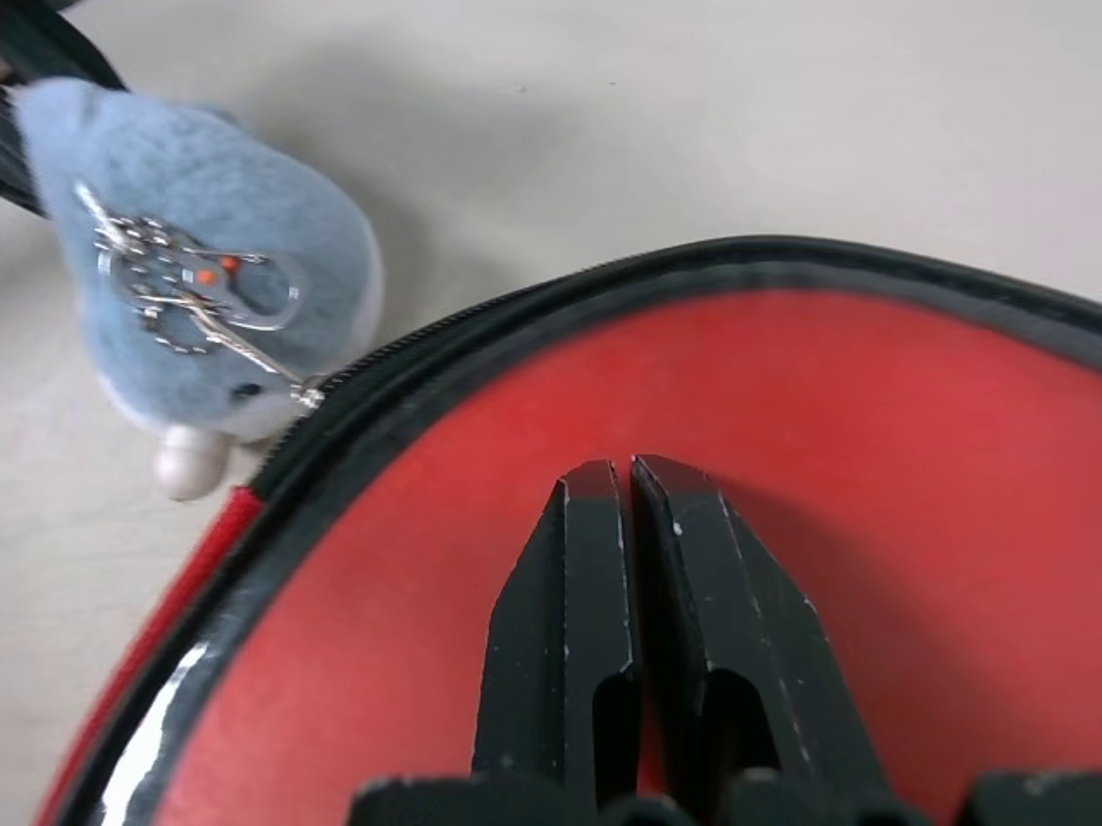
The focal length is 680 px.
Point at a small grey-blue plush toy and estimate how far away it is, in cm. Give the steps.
Position in the image: (169, 205)
Edge pixels: (79, 302), (357, 210)
Apparent span = √((357 - 79)² + (302 - 210)²) = 293 px
True span ≈ 5.5 cm
Distance = focal length · true span / apparent span = 680 · 5.5 / 293 = 12.8 cm
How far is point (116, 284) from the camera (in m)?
0.123
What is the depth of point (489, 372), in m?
0.123
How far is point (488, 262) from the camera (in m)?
0.184
